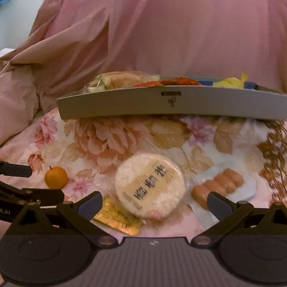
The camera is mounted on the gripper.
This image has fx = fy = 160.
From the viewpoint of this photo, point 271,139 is 170 mm away.
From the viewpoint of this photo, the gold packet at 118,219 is 155 mm away.
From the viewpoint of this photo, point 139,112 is 211 mm away.
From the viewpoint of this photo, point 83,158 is 255 mm away.
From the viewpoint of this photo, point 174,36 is 398 mm away.
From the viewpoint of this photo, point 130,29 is 431 mm away.
